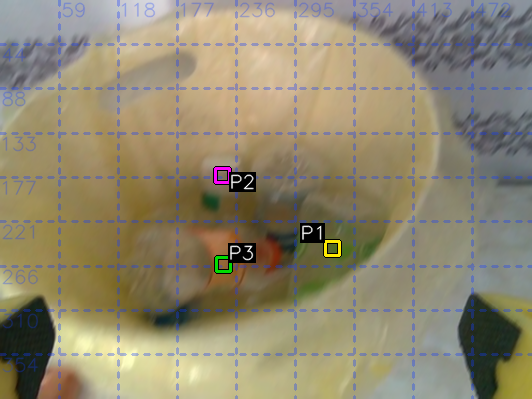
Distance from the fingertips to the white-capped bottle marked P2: 12.7 inches.
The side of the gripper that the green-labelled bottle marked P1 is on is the right.
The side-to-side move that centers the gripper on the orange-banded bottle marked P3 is 1.0 inches to the left.
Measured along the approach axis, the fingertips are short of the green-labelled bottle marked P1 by 7.1 inches.
